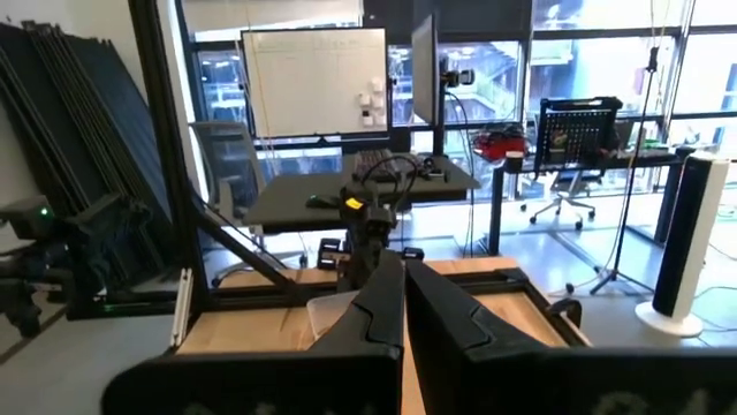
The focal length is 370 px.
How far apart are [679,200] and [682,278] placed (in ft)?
1.377

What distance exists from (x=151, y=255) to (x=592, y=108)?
3187mm

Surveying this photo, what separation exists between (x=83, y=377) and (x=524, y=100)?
3.948m

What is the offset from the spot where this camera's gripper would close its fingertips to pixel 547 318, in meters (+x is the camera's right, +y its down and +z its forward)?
(0.336, 0.207, 0.640)

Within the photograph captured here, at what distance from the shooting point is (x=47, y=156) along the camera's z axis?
234.2 cm

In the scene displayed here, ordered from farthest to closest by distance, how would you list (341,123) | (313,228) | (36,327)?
1. (341,123)
2. (313,228)
3. (36,327)

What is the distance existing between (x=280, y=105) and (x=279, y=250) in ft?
4.095

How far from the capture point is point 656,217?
3357 mm

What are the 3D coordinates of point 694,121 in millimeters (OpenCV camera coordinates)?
(3237, -863, 3744)

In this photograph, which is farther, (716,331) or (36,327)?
(716,331)

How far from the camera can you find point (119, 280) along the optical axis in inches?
103.25

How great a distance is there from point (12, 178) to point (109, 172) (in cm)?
49.6

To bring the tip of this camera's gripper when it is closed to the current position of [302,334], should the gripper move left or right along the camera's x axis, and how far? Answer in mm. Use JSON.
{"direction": "left", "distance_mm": 155}

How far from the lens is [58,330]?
7.328 feet

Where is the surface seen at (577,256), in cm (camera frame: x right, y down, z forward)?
(156.7, 38.6, 288.3)

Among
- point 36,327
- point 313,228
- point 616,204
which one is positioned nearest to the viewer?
point 36,327

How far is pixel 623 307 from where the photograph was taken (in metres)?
2.217

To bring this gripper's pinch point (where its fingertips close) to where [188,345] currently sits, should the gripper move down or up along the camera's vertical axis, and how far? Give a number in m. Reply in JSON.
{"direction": "down", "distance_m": 0.247}

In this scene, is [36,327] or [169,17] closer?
[36,327]

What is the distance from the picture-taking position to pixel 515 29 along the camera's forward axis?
3.545 metres

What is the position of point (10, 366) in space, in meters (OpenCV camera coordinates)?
(-1.917, 0.835, 1.946)

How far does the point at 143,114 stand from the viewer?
2925 mm

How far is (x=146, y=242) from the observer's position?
2.741 m

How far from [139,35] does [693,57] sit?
15.673ft

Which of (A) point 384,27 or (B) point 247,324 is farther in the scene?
(A) point 384,27

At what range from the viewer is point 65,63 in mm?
2411

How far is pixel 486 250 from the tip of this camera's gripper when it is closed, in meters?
2.999
